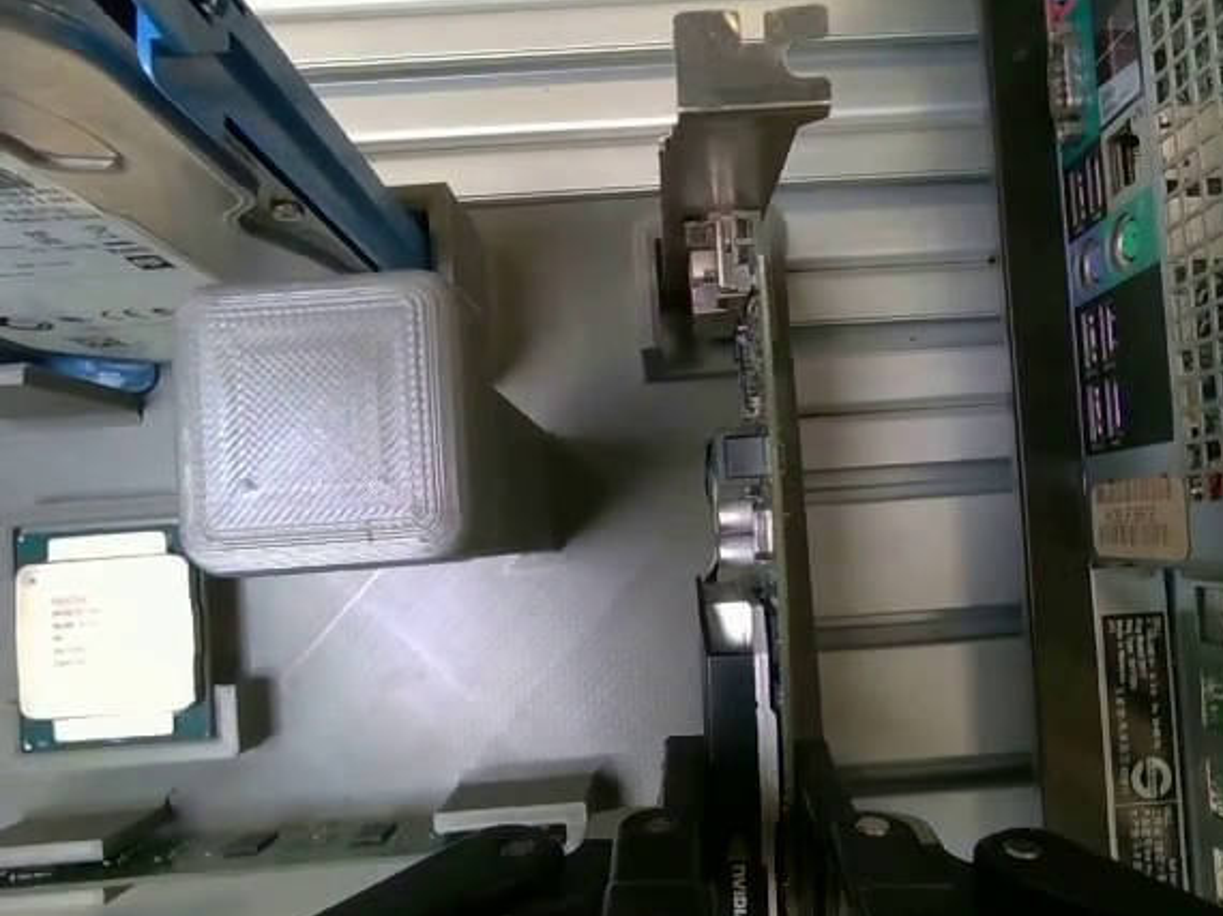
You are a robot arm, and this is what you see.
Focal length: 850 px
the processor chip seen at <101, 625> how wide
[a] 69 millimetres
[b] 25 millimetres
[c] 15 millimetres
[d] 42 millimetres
[d]
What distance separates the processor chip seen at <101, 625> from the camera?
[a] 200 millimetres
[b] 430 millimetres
[a]
